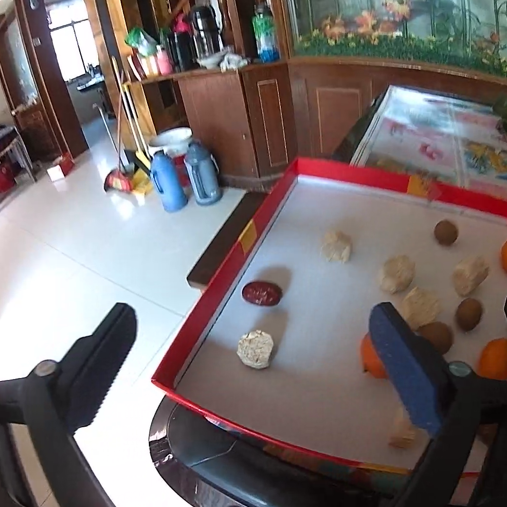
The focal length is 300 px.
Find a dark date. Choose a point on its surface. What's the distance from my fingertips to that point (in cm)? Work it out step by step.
Where the fingertips would meet: pixel (251, 302), depth ≈ 13.1 cm
Dark date: pixel (261, 293), depth ≈ 20.1 cm
Forward = object depth − fingertip depth = 20.1 − 13.1 = 7.0 cm
Right of the fingertips ≈ 0.7 cm
Down from the fingertips ≈ 1.3 cm
Distance = √(forward² + right² + down²) = √(7.0² + 0.7² + 1.3²) = 7.2 cm
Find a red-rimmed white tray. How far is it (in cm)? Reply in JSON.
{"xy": [313, 403], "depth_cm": 14.9}
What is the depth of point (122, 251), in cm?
150.2
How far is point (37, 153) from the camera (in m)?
3.140
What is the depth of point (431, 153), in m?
0.371
